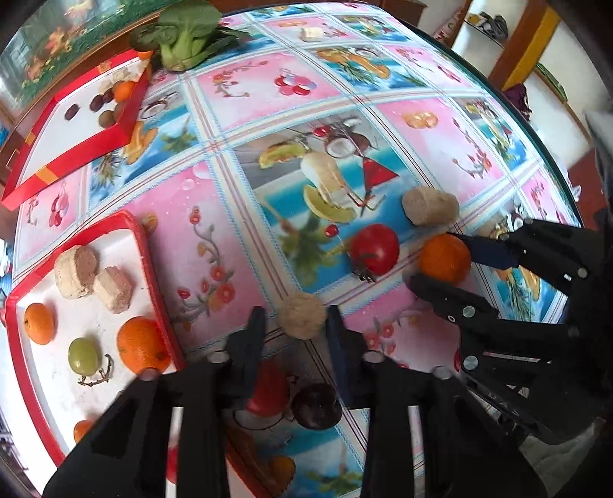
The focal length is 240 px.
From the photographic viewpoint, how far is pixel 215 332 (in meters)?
0.134

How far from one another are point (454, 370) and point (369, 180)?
0.516 feet

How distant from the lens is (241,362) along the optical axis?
0.079m

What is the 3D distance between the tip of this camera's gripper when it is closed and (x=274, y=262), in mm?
35

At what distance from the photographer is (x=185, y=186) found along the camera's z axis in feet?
0.532

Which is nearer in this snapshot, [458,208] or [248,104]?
[458,208]

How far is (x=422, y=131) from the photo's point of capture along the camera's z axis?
7.40 inches

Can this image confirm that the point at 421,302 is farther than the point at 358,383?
Yes

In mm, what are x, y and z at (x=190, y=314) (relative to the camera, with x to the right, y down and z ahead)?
(-67, 40, 137)

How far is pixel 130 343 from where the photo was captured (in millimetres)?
98

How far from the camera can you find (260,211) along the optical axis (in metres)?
0.158

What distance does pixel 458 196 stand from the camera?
0.551 ft

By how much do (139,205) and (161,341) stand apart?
0.113 m

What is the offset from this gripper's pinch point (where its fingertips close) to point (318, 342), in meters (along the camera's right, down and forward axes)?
(0.014, 0.020, 0.003)

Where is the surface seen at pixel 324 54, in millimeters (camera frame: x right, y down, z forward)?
(38, -257, 227)

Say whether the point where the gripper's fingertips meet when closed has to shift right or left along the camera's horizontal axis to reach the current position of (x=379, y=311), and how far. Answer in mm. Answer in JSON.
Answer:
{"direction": "right", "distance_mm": 53}

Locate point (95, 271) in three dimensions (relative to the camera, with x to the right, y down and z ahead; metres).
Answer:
(-0.154, 0.015, 0.134)

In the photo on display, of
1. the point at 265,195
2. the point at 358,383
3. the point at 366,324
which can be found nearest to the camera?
the point at 358,383

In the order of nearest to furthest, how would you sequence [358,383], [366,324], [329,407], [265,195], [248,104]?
1. [358,383]
2. [329,407]
3. [366,324]
4. [265,195]
5. [248,104]

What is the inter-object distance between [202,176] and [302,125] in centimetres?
9.4

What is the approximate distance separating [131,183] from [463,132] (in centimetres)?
34.9

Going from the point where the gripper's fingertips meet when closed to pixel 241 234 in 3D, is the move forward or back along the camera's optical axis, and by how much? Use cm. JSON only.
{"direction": "forward", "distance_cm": 2.2}

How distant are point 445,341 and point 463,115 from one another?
274 mm

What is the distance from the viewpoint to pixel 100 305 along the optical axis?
128mm

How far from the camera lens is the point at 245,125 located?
181mm

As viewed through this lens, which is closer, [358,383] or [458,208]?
[358,383]

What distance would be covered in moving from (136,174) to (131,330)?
13.8 cm
